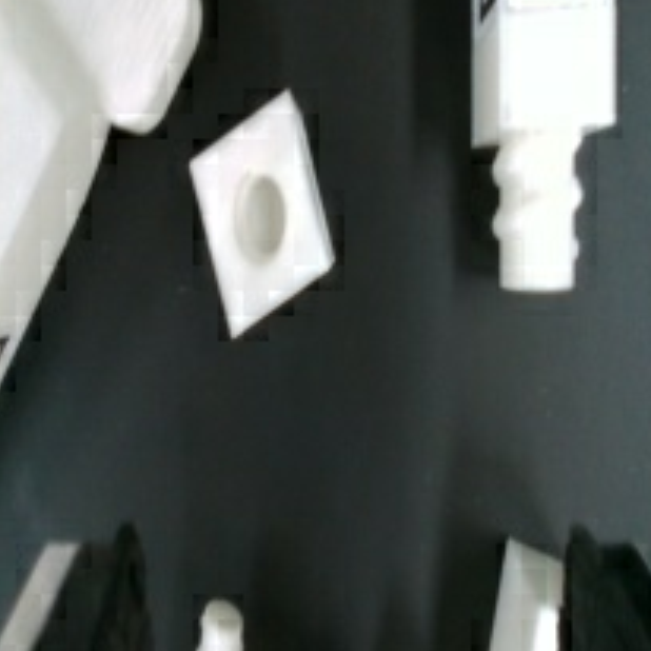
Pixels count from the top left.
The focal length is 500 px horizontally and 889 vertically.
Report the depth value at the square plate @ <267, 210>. 5.8 inches
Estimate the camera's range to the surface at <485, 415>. 6.7 inches
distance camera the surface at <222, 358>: 6.8 inches
